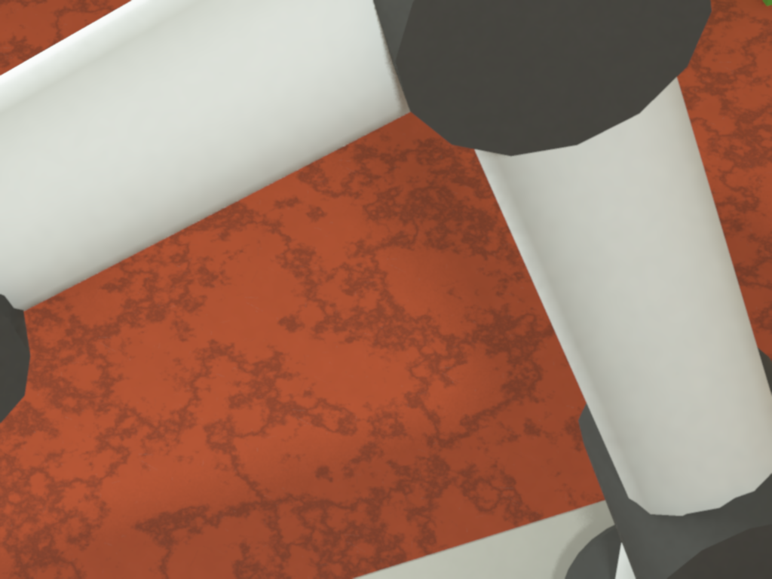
[request] How far from pixel <472, 557> is pixel <653, 510>? Report lengths in feet.
[reply] 0.7
[request] Say which is nearer to the lens: pixel <653, 510> or pixel <472, 557>.
[reply] pixel <653, 510>
[request] How far into the scene is pixel <301, 243>, counting from the camera? Report lengths in feet.
[reply] 6.5
[request] Camera-to-pixel <704, 41> range? Report lengths in feet.
[reply] 7.1
[request] Compute the depth of pixel <608, 548> in camera coordinates. Report lengths in feet.
[reply] 3.1
[request] In the actual world, pixel <387, 139> is how far from pixel <301, 243>? Report lengths in feet.
[reply] 0.6
[request] Compute the depth of pixel <387, 139> in camera coordinates. Report lengths in feet.
[reply] 6.8
[request] From the camera, how far is pixel <209, 217>? Report lengths in feet.
[reply] 6.5
